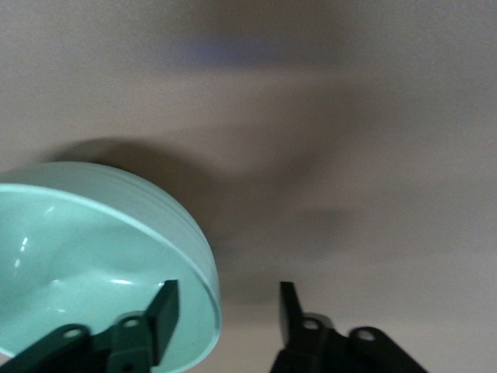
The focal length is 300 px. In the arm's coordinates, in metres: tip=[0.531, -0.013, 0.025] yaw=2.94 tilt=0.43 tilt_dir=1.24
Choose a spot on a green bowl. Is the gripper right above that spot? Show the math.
Green bowl: at (94, 237)
Going straight down, the gripper lands at: (235, 256)
Gap right in the picture ≈ -0.080 m
Gap up in the picture ≈ 0.022 m
Picture right, in the arm's axes = (cos(yaw), sin(yaw)) = (cos(2.94), sin(2.94)) = (-0.980, 0.200)
Picture up, in the arm's axes = (-sin(yaw), cos(yaw)) = (-0.200, -0.980)
Move = gap right × picture right + gap up × picture up = -0.080 × (-0.980, 0.200) + 0.022 × (-0.200, -0.980) = (0.074, -0.038) m
Target = tip + move = (0.531, -0.013) + (0.074, -0.038) = (0.605, -0.051) m
Length of the move = √(0.074² + (-0.038)²) = 0.083 m
Lined up (within 0.02 m)? 0.083 ≥ 0.02, so no
